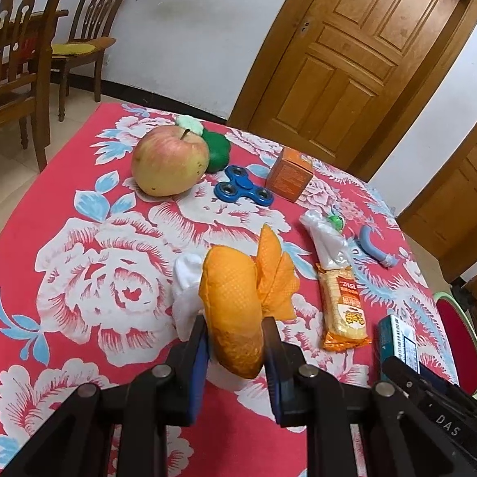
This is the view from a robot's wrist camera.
Using depth, how far is the apple at (170, 161) from the blue fidget spinner at (244, 188)? Answer: about 0.107 meters
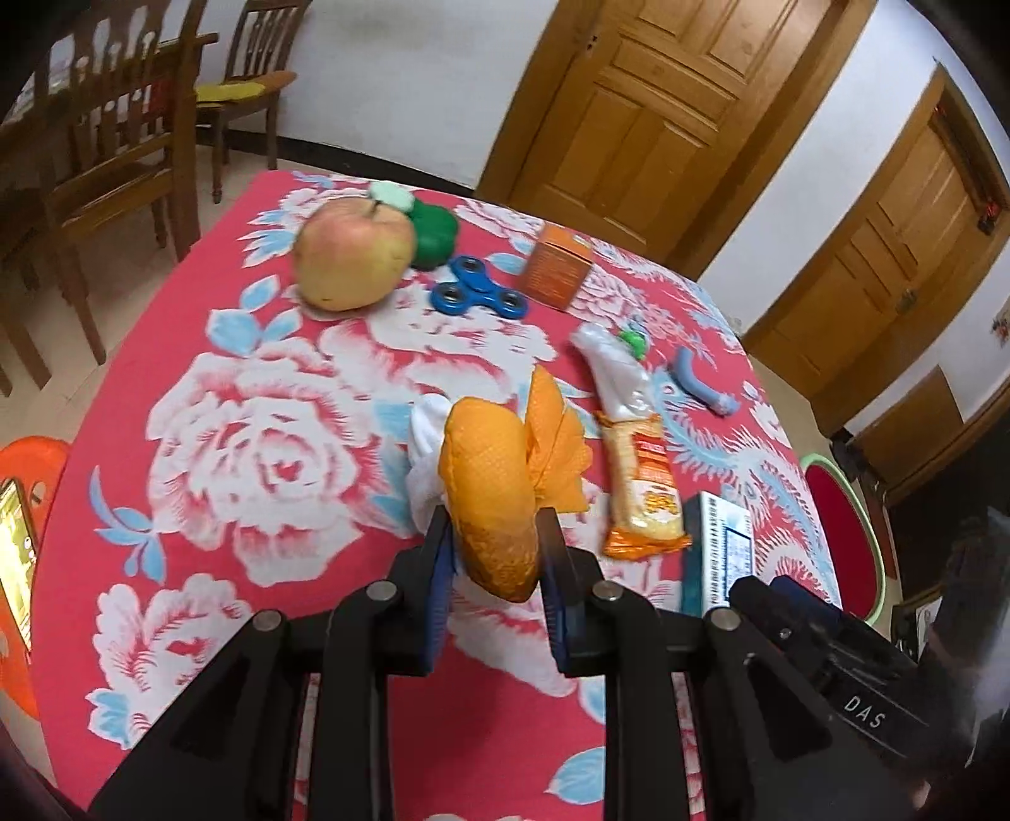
Using depth, how far is the green toy at (433, 230) from the crumpled orange paper at (493, 479)? Answer: about 0.233 meters
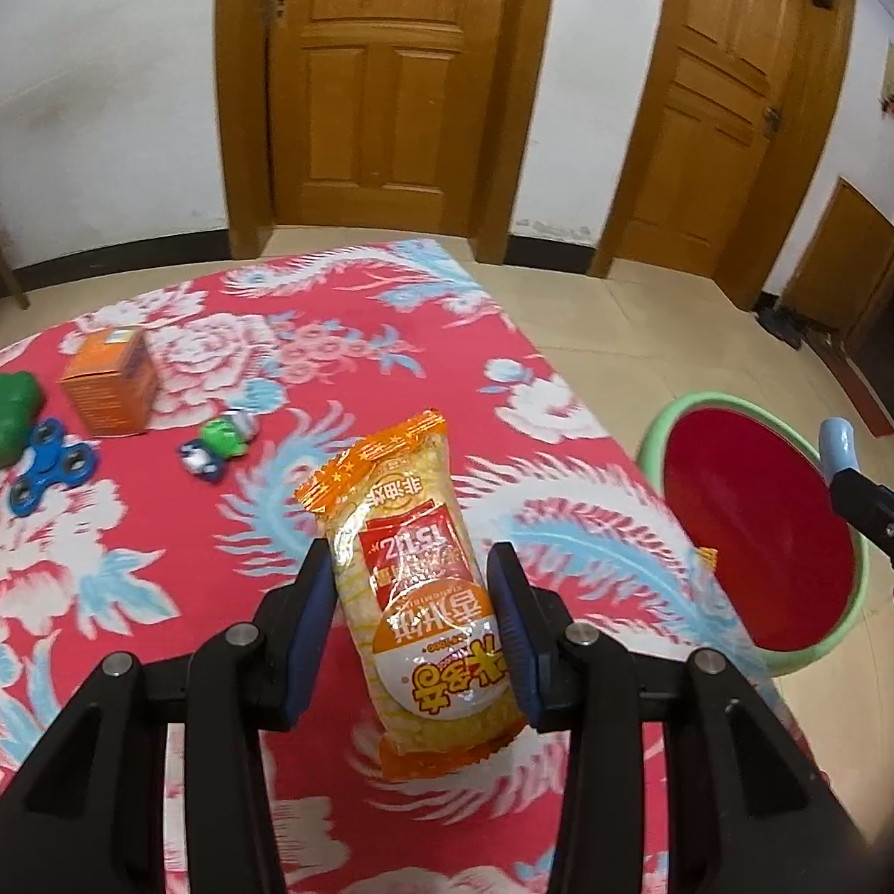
Using depth, how far is the tablecloth at (152, 565) from the snack packet at (419, 595)? Answer: about 0.150 meters
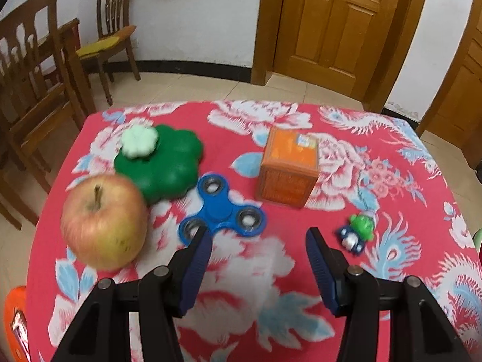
Using depth, how far is the small orange cardboard box at (289, 170) from the desk at (415, 217)? Answer: about 0.170 meters
